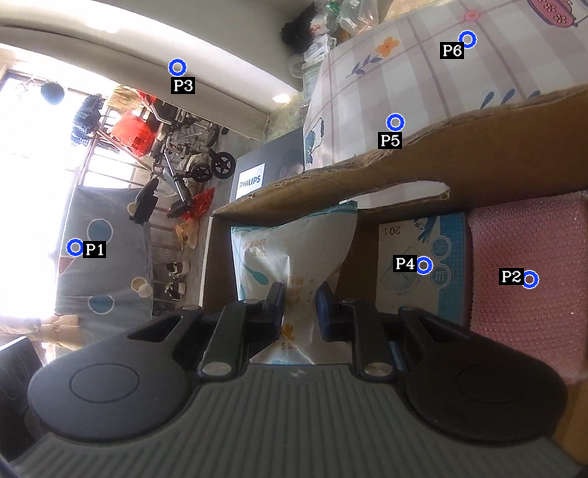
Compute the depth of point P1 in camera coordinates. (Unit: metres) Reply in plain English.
From the lens, point P1 is about 1.611 meters away.
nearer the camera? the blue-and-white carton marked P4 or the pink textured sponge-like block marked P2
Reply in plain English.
Of the blue-and-white carton marked P4 and the pink textured sponge-like block marked P2, the camera is closer to the pink textured sponge-like block.
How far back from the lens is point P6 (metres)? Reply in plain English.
The range from the camera to point P6 is 0.199 meters.
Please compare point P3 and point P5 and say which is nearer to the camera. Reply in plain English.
Weighing point P3 against point P5 for camera distance, the nearer is point P5.
